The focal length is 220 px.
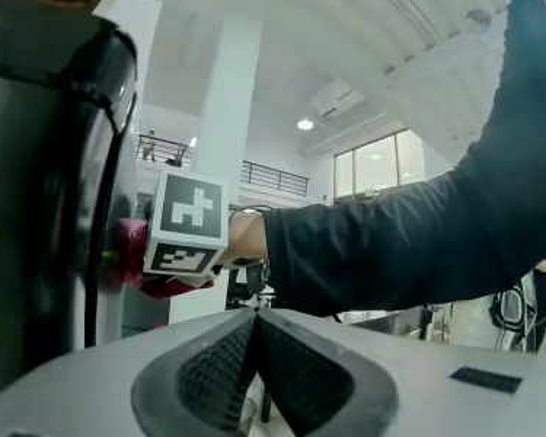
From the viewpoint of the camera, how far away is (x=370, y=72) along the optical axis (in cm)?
170.3

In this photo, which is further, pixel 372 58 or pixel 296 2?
pixel 372 58

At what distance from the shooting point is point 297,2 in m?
1.228

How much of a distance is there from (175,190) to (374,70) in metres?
2.325

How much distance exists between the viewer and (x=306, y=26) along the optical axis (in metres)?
1.304

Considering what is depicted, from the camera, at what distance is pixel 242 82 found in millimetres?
1008

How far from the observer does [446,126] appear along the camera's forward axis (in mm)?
2420

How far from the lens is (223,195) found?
180 mm

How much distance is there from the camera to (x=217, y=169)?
928mm

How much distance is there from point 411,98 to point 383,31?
0.886 m

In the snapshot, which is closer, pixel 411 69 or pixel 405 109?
pixel 411 69

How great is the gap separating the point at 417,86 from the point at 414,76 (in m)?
0.319

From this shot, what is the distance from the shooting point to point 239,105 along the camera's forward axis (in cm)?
99.4

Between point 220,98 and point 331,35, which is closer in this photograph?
point 220,98

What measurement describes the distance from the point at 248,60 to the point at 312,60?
2.691 feet

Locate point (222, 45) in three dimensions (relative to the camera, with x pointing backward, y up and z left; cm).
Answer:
(-95.5, 92.2, 25.8)

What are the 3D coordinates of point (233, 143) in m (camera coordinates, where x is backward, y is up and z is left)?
(-0.971, 0.349, 0.180)

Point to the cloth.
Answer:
[133,264]
